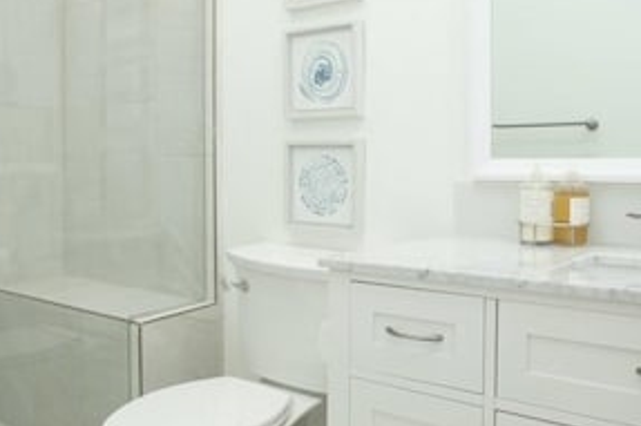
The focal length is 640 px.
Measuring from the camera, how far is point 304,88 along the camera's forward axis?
1.88 meters

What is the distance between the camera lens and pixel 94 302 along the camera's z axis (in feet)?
7.02

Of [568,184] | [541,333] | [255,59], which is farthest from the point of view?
[255,59]

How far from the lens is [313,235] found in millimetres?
1908

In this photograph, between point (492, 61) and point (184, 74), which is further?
point (184, 74)

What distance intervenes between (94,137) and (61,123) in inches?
4.8

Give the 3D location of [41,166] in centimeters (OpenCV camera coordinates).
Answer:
(-97, -17, 222)

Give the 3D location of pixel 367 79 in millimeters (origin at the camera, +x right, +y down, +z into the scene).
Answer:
(131, -378, 1761)

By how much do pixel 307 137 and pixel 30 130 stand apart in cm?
100

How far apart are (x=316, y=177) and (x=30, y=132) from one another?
1.04 meters

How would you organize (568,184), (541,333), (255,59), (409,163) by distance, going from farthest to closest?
(255,59) → (409,163) → (568,184) → (541,333)

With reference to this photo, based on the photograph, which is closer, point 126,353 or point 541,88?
point 541,88

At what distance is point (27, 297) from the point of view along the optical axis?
7.08ft

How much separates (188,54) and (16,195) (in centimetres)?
75

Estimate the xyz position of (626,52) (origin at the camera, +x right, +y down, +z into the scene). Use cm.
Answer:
(68, -36, 140)

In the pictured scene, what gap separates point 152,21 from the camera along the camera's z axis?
2217 millimetres

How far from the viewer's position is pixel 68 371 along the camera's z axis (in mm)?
2085

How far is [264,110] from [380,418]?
3.67ft

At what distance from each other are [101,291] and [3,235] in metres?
0.37

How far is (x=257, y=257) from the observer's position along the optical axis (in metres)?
1.77

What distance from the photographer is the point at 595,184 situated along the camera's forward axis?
1.42 metres

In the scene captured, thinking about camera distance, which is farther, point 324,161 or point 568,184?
point 324,161

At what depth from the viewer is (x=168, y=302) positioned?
217cm
